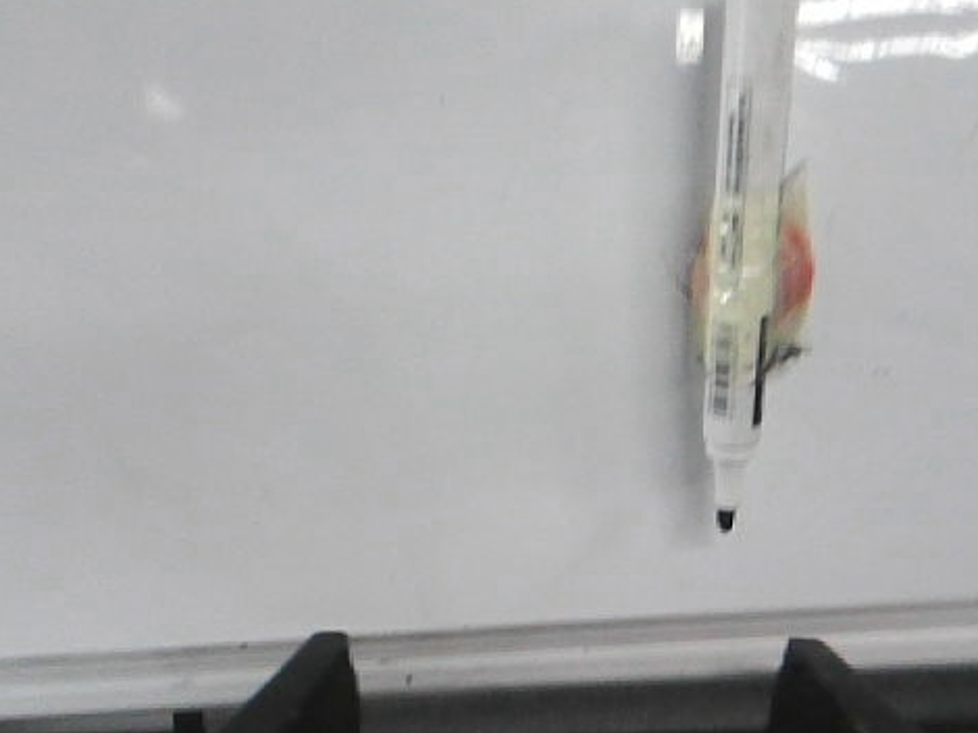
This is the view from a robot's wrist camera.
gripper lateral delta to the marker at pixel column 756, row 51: 0.047 m right
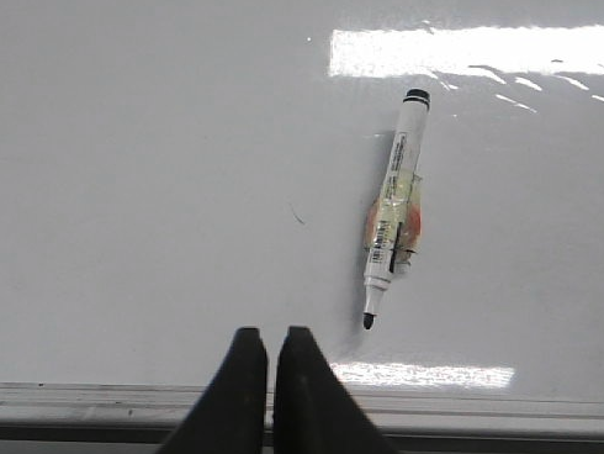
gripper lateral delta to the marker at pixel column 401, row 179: 0.073 m right
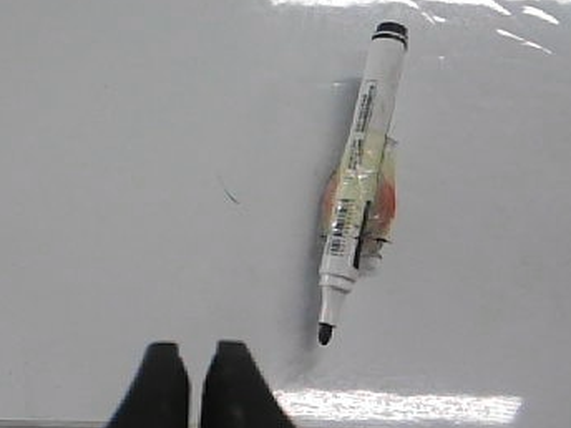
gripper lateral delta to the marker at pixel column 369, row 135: 0.073 m right
